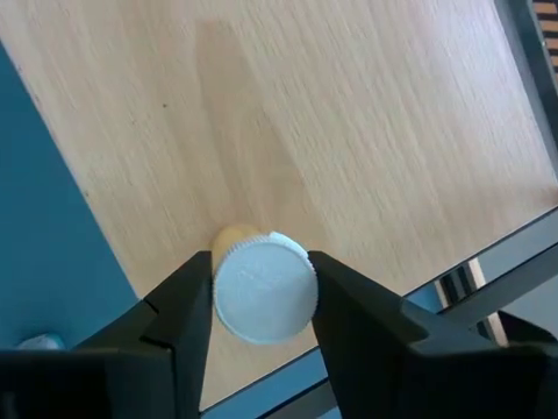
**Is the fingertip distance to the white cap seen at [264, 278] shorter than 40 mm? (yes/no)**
Yes.

